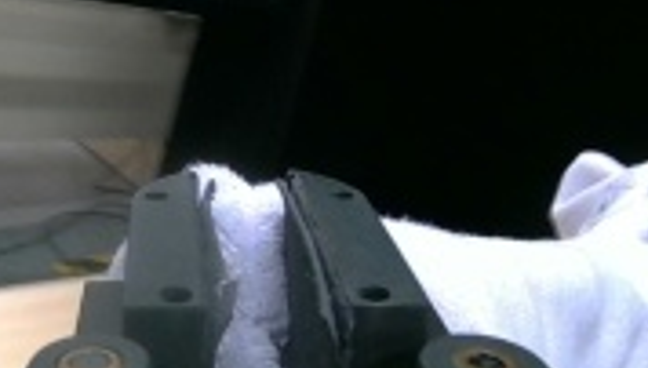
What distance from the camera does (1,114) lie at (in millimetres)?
1670

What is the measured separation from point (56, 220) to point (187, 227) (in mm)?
2002

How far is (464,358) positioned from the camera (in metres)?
0.076

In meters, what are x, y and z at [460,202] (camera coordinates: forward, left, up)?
(1.273, -0.199, -0.028)

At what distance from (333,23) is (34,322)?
946mm

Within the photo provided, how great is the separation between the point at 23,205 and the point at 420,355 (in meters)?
2.050

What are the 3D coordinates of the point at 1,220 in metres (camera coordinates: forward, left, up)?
(1.865, 0.803, -0.091)

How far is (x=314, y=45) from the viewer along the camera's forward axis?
1.359 m

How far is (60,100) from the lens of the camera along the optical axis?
5.849 ft

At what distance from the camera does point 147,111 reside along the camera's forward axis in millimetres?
2035

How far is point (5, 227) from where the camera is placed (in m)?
1.838

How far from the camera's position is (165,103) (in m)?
2.077

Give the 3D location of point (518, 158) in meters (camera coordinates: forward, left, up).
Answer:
(1.227, -0.273, 0.037)

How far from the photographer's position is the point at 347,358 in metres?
0.081

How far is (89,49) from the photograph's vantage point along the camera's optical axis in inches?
69.84
